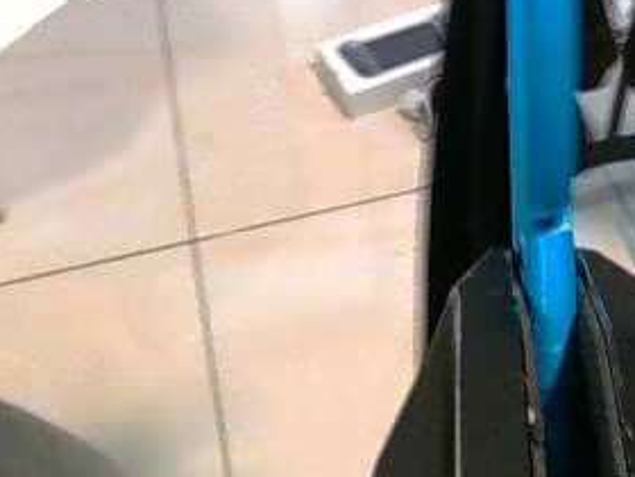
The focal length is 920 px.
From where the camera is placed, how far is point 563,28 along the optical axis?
82mm

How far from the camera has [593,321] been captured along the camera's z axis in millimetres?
84

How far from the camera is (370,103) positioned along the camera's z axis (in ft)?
4.226

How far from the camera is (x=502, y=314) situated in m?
0.083

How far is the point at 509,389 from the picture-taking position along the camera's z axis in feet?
0.249

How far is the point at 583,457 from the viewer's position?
7.9cm

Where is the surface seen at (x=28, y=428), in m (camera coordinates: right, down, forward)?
(-0.140, 0.091, 0.487)

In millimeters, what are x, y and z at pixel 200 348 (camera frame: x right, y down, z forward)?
(-138, 130, 1163)

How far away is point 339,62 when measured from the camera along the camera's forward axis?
130.5cm

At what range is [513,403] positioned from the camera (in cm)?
7.5

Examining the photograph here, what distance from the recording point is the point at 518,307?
84 millimetres
